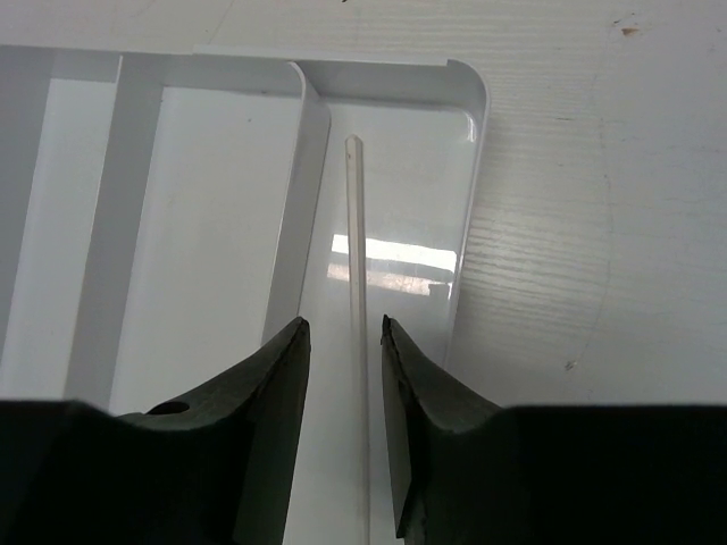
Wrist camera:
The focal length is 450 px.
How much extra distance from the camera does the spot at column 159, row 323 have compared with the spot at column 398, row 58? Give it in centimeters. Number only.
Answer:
5.5
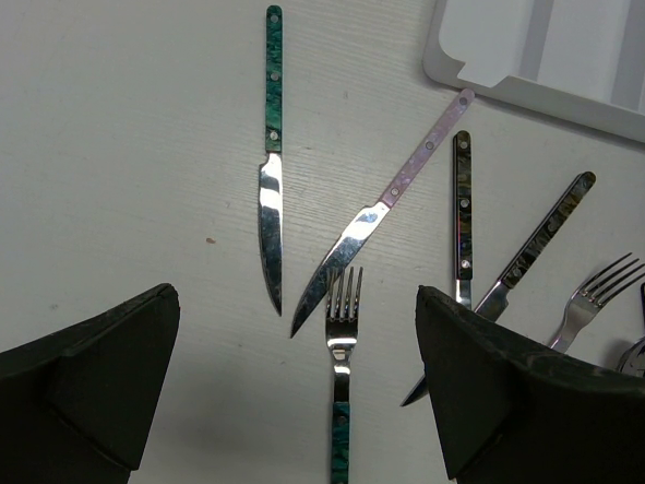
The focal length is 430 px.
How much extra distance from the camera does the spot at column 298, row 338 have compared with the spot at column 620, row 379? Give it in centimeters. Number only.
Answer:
24.6
